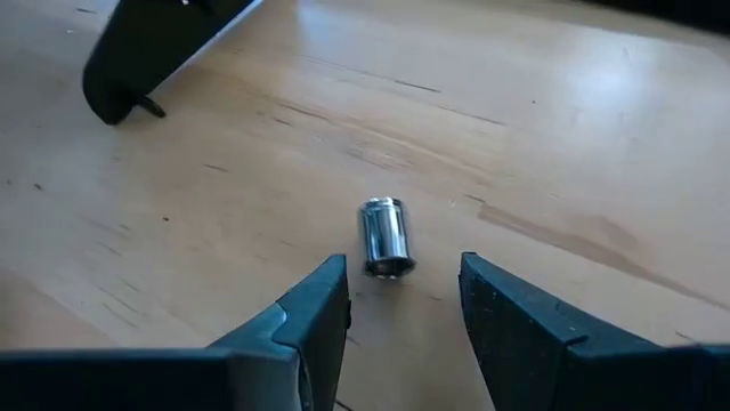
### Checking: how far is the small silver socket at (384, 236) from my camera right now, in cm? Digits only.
11.4

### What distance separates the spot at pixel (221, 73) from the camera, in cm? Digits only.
18.2

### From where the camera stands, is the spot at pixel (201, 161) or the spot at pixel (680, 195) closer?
spot at pixel (680, 195)

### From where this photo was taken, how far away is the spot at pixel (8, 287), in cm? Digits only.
13.1

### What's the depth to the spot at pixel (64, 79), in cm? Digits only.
19.3

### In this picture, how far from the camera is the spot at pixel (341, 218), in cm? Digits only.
13.3

